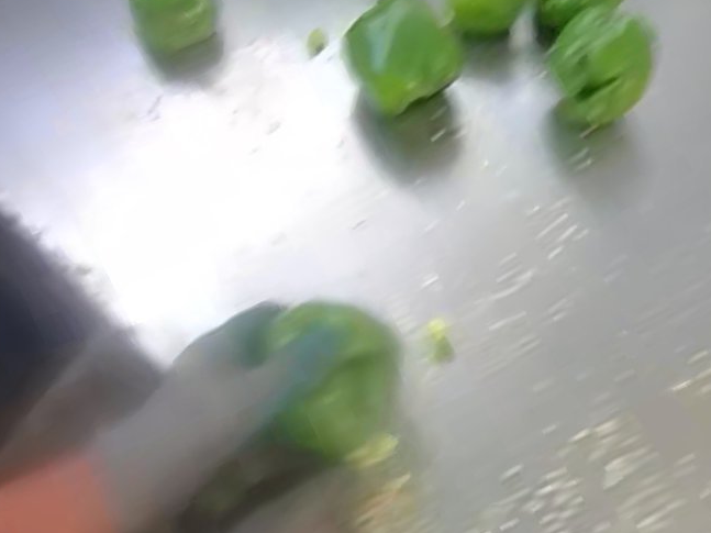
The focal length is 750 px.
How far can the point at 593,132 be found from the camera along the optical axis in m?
0.686

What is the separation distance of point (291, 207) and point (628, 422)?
0.322 metres

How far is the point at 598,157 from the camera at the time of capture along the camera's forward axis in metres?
0.674

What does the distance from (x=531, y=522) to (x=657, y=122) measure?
0.380m

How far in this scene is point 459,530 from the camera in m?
0.519

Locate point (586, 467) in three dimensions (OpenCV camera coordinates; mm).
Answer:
(159, 137, 536)

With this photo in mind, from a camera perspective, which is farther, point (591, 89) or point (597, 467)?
point (591, 89)

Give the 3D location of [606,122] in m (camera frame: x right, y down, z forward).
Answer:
(0.227, -0.132, 0.681)

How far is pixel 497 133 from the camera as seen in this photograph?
69.5 cm

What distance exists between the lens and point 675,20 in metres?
0.738

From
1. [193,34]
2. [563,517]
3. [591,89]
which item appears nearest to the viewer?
[563,517]

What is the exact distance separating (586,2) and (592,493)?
45.1 cm

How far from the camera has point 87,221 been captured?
2.171 ft

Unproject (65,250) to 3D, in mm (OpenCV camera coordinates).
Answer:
(-255, -15, 649)

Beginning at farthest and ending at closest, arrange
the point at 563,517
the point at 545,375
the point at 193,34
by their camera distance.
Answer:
the point at 193,34
the point at 545,375
the point at 563,517

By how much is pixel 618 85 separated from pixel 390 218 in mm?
227

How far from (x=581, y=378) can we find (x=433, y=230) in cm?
16.9

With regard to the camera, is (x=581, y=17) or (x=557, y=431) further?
(x=581, y=17)

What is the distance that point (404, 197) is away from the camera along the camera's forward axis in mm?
664

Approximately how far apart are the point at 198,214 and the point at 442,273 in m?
0.226

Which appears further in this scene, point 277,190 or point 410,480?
point 277,190

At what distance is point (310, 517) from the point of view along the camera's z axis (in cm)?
44.4

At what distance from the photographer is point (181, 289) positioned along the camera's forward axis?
640 millimetres
